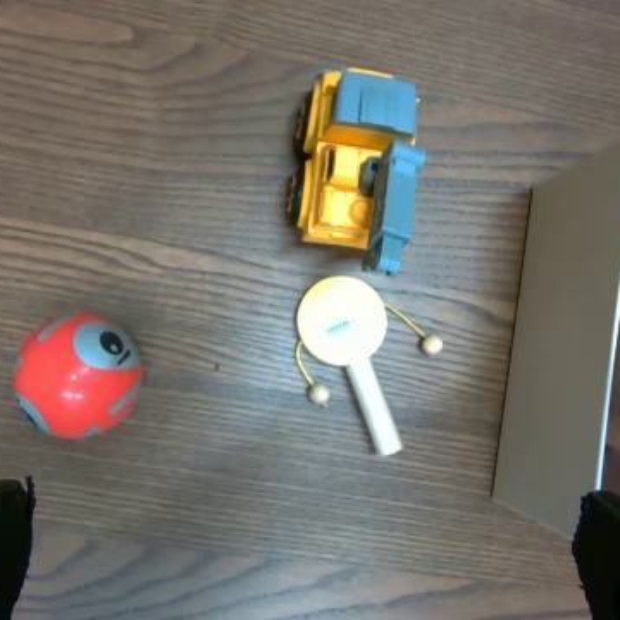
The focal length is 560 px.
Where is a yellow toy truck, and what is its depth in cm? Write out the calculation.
Position in the image: (352, 186)
Opposite edges: (343, 245), (373, 70)
Span in the image = sqrt((373 - 343)^2 + (245 - 70)^2) = 178 px
True span ≈ 8.6 cm
Distance from the camera = focal length * true span / span in the image = 560 * 8.6 / 178 = 27.1 cm
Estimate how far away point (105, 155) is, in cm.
31.4
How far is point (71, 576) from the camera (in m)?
0.292
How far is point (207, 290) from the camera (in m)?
0.315
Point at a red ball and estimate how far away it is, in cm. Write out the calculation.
Position in the image: (76, 367)
Opposite edges: (64, 317), (90, 436)
Span in the image = sqrt((90 - 64)^2 + (436 - 317)^2) = 122 px
True span ≈ 5.7 cm
Distance from the camera = focal length * true span / span in the image = 560 * 5.7 / 122 = 26.2 cm
